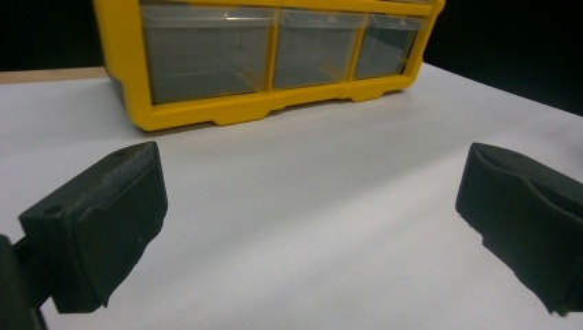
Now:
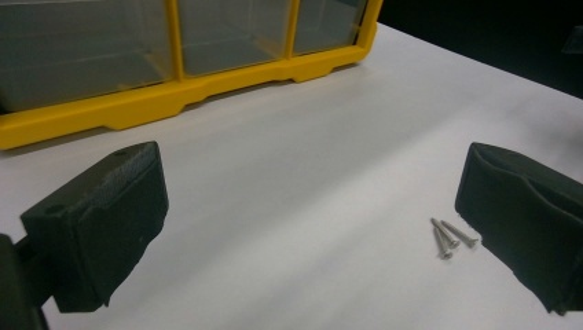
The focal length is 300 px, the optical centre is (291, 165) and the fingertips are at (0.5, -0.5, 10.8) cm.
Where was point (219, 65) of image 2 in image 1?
[296, 82]
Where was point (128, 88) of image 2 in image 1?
[228, 94]
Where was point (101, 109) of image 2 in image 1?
[211, 107]
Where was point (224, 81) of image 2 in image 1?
[300, 95]
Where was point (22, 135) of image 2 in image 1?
[162, 121]
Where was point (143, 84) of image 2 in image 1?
[239, 92]
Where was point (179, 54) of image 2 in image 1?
[271, 71]
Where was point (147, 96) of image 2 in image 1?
[244, 101]
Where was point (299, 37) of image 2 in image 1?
[358, 65]
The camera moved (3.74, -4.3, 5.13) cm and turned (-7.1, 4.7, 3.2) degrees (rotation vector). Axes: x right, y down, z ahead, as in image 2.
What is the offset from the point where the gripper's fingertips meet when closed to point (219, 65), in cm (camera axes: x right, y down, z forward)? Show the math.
In image 1: (296, 82)
Lens distortion: small
Without the rotation = (296, 82) rotated by (7.1, -4.7, -3.2) degrees = (265, 41)
Shift in x = 265 - 219 = 46 px
Pixels from centre = 265 - 291 = -26 px
Depth = (focal length · move right - pixels from centre · move ahead) / shift = (300 · 3.74 - (-26) · 5.13) / 46 = (1122 - (-133.38)) / 46 = 1255.38 / 46 = 27.3 cm
Right of the camera = (x - centre x) · depth / focal length = (219 - 291) · 27.3 / 300 = -6.6 cm
Down from the camera = (y - centre y) · depth / focal length = (65 - 165) · 27.3 / 300 = -9.1 cm
Offset = (right, down, depth) - fingertips = (-6.6, -9.1, 27.3) - (0.5, -0.5, 10.8) = (-7.1, -8.6, 16.5) cm
Between the fingers? no
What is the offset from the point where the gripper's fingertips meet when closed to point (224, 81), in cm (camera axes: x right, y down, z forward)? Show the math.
In image 1: (300, 95)
Lens distortion: small
Without the rotation = (300, 95) rotated by (7.1, -4.7, -3.2) degrees = (270, 55)
Shift in x = 270 - 224 = 46 px
Pixels from centre = 270 - 291 = -21 px
Depth = (focal length · move right - pixels from centre · move ahead) / shift = (300 · 3.74 - (-21) · 5.13) / 46 = (1122 - (-107.73)) / 46 = 1229.73 / 46 = 26.7 cm
Right of the camera = (x - centre x) · depth / focal length = (224 - 291) · 26.7 / 300 = -6.0 cm
Down from the camera = (y - centre y) · depth / focal length = (81 - 165) · 26.7 / 300 = -7.5 cm
Offset = (right, down, depth) - fingertips = (-6.0, -7.5, 26.7) - (0.5, -0.5, 10.8) = (-6.5, -7.0, 15.9) cm
Between the fingers? no
